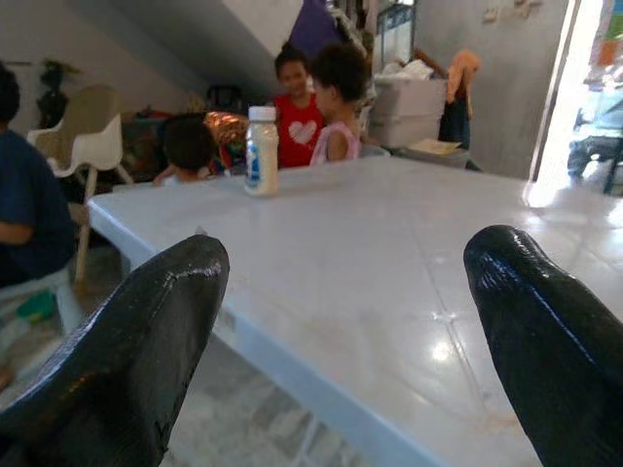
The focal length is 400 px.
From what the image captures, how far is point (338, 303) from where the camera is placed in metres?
0.35

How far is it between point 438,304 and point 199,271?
0.997 ft

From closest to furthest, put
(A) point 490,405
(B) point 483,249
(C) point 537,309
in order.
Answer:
(C) point 537,309 < (B) point 483,249 < (A) point 490,405

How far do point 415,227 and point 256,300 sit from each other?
0.28 m

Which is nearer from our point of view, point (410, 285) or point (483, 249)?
point (483, 249)

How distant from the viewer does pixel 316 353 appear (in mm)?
281

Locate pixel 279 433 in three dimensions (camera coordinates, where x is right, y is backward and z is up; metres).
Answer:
(-0.087, -1.081, -0.564)

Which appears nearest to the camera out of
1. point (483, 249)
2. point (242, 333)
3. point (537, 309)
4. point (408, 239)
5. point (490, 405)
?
point (537, 309)

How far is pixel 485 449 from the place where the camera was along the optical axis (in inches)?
8.21

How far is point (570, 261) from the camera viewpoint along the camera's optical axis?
457mm

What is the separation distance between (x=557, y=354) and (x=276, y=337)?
0.25 metres

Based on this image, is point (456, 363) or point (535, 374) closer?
point (535, 374)

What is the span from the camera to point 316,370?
0.863 ft

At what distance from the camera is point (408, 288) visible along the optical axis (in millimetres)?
374

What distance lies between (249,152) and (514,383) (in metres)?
0.59

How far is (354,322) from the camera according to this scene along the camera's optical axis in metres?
0.32

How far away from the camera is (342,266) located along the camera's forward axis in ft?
1.36

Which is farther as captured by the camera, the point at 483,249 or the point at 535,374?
the point at 483,249

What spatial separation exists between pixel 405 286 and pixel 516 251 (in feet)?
0.98

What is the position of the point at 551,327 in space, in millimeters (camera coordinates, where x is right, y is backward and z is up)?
(42, -68, -17)

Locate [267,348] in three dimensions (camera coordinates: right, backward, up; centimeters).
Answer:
(-3.3, -29.6, -9.1)

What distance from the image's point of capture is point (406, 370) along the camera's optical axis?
267 millimetres

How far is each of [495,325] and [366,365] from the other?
19.7 centimetres
